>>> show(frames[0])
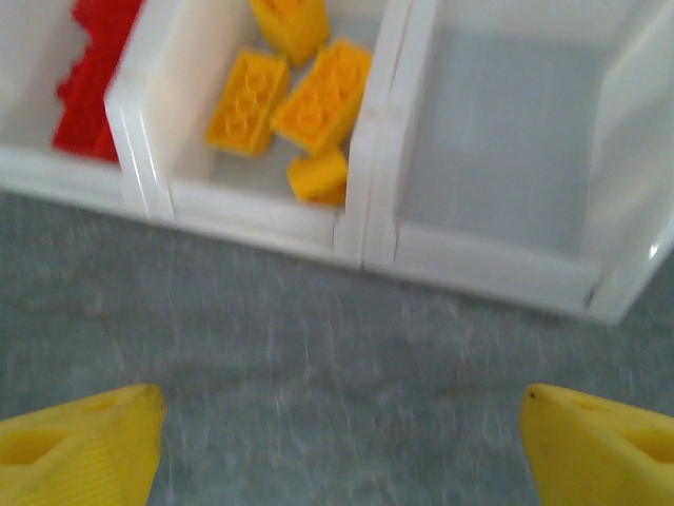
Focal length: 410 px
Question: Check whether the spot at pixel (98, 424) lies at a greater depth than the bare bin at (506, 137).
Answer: Nope.

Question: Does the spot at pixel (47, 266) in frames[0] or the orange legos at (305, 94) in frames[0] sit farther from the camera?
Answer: The spot at pixel (47, 266) in frames[0].

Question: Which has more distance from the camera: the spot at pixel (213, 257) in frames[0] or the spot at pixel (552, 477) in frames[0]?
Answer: The spot at pixel (213, 257) in frames[0].

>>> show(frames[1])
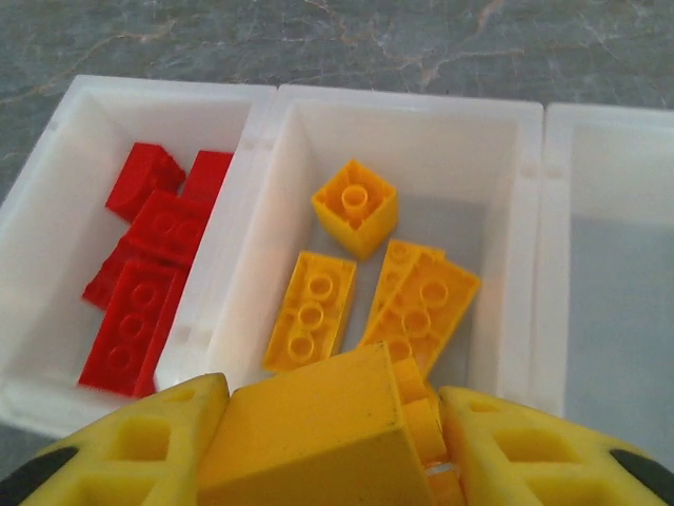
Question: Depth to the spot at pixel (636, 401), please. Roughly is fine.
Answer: 8 inches.

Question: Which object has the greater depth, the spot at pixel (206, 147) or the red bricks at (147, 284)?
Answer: The spot at pixel (206, 147).

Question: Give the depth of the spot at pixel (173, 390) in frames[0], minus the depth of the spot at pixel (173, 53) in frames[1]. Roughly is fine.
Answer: -4 inches.

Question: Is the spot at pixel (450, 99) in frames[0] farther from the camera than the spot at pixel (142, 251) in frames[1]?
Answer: Yep.

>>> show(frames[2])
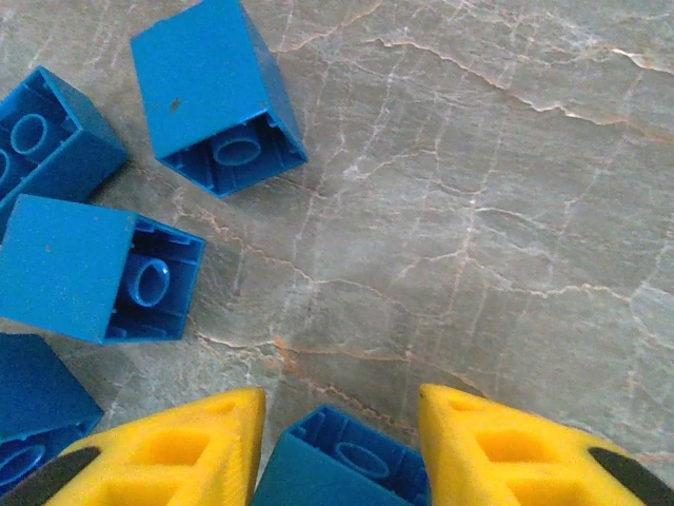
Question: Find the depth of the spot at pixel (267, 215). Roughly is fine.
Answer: 5 inches.

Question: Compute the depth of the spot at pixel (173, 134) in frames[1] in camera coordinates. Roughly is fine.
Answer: 9 inches.

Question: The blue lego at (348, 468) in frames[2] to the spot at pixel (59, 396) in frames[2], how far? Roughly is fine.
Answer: 4 inches.

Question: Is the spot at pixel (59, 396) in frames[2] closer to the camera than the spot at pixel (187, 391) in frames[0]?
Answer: Yep.

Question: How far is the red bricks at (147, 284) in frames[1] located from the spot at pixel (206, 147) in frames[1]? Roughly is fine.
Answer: 4 inches.

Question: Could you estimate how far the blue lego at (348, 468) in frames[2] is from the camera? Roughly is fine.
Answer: 3 inches.

